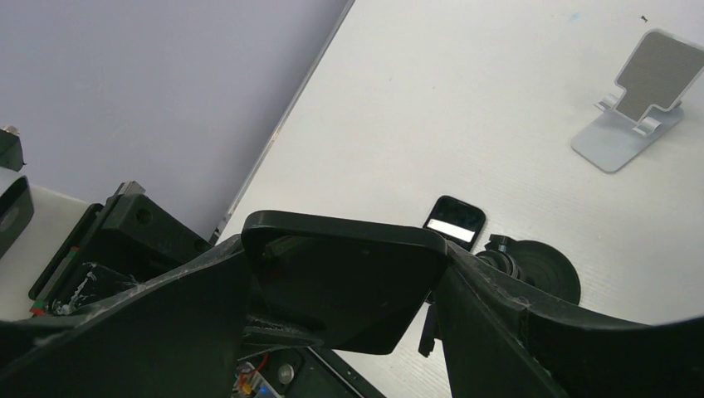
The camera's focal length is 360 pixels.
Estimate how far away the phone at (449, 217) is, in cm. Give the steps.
Real span ≈ 7.5 cm
Endpoints: (432, 208), (478, 232)
Span in the image = √((478 - 432)² + (232 - 208)²) = 52 px
Depth = focal length × real span / span in the image = 360 × 7.5 / 52 = 51.9 cm
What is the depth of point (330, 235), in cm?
11.3
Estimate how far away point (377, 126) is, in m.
0.65
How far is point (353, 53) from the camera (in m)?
0.74
